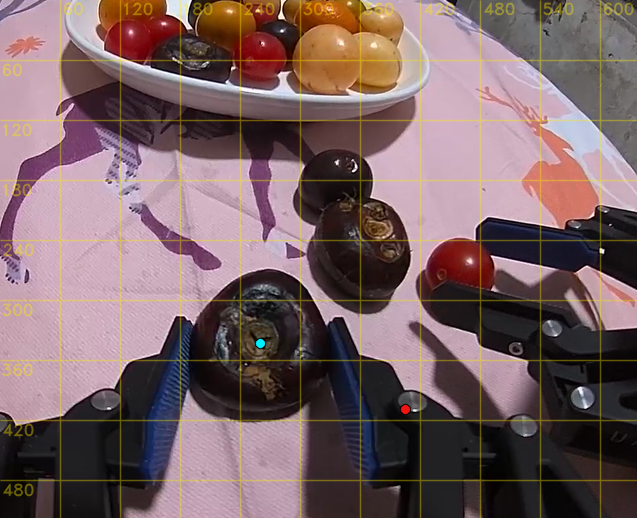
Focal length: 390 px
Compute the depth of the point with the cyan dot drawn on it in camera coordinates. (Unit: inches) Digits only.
4.3
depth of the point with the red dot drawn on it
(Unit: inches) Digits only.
3.1
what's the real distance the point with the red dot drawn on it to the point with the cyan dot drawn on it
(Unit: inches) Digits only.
1.9
